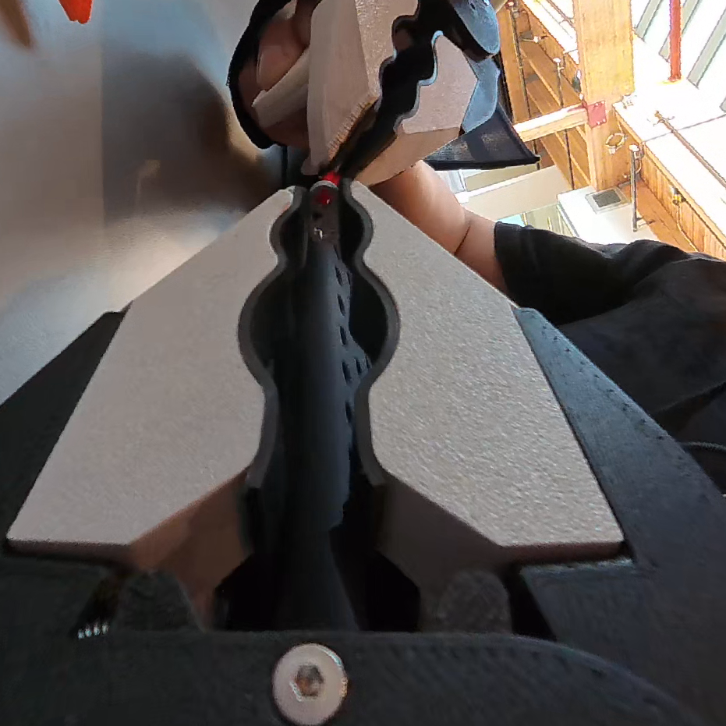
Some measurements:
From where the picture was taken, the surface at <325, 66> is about 165 millimetres away.
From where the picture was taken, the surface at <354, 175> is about 162 millimetres away.
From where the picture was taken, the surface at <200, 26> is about 270 millimetres away.
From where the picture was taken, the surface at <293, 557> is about 202 millimetres away.
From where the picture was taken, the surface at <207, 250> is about 106 millimetres away.
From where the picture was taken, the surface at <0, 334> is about 111 millimetres away.
